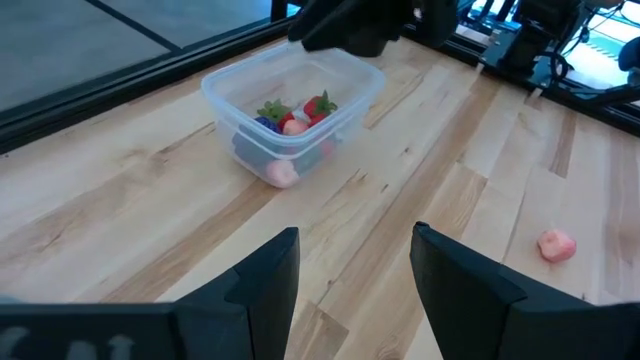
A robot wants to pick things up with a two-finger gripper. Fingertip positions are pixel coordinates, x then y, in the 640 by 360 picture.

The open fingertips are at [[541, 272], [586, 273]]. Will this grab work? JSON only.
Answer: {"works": false, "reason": "misses"}

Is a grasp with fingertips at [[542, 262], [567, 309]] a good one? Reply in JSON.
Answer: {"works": false, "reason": "misses"}

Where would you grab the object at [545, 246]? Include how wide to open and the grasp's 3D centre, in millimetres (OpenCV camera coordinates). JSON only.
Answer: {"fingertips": [[530, 230], [574, 270]], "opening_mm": 52, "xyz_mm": [233, 68, 328]}

